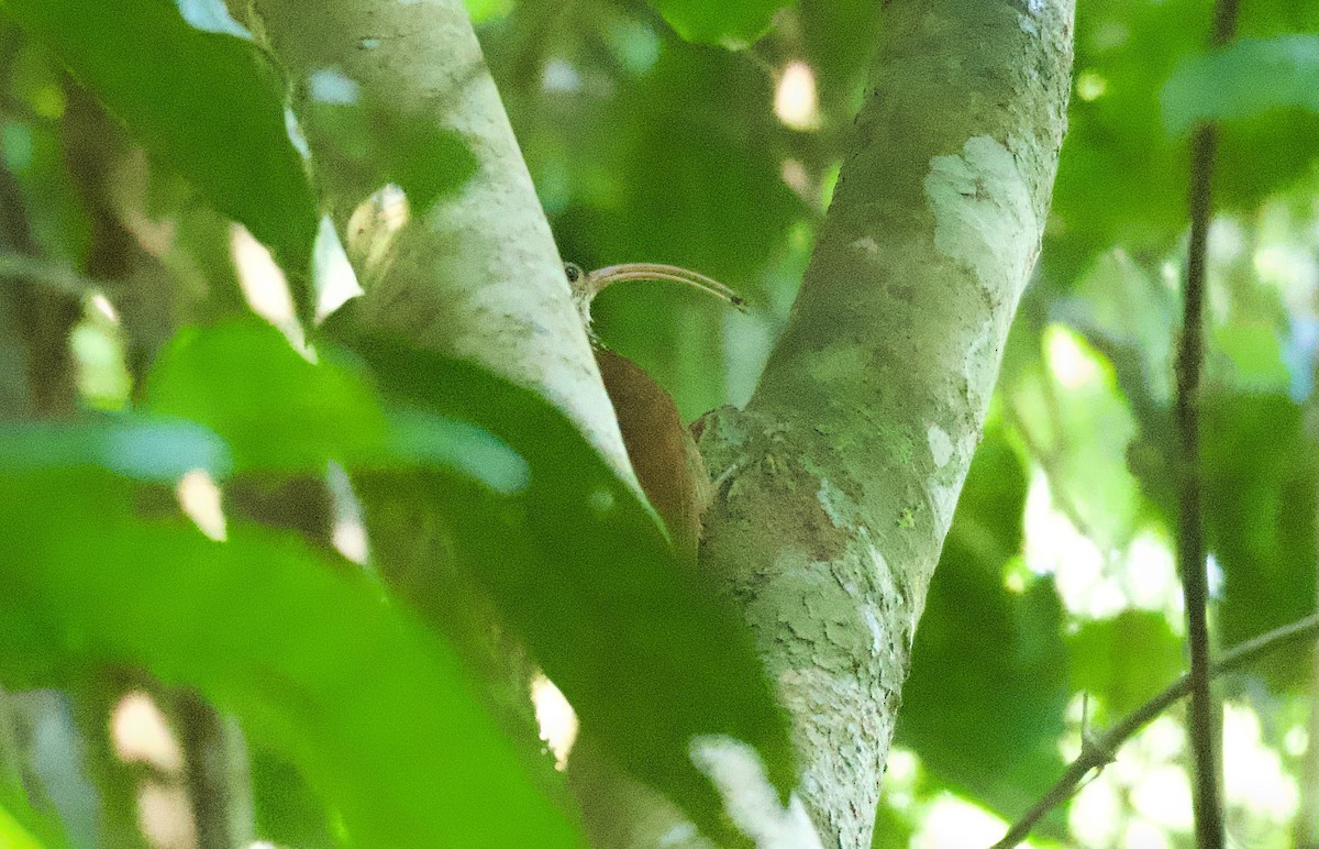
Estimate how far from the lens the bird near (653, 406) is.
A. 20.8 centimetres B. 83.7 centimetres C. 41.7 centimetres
B
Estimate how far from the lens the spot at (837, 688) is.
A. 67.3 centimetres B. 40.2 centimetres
A
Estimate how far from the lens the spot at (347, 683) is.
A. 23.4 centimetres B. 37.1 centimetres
B
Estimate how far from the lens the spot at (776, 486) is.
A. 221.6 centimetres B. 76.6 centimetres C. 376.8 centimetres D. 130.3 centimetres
B
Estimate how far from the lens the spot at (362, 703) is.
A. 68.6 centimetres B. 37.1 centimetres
B
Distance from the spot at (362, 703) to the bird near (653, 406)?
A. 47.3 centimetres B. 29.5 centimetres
A
